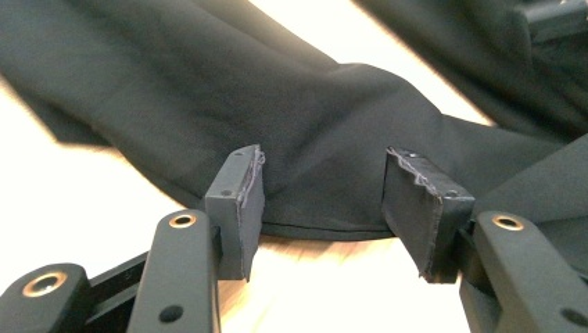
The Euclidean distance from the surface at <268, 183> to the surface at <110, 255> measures 2.4 in.
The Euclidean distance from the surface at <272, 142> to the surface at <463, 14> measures 5.9 in.
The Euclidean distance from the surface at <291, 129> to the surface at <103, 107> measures 2.6 in.
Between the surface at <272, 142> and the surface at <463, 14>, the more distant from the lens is the surface at <463, 14>.
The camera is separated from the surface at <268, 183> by 4.5 in.
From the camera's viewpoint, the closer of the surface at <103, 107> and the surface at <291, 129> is the surface at <103, 107>.
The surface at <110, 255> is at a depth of 4.2 in.
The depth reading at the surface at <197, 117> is 4.6 in.
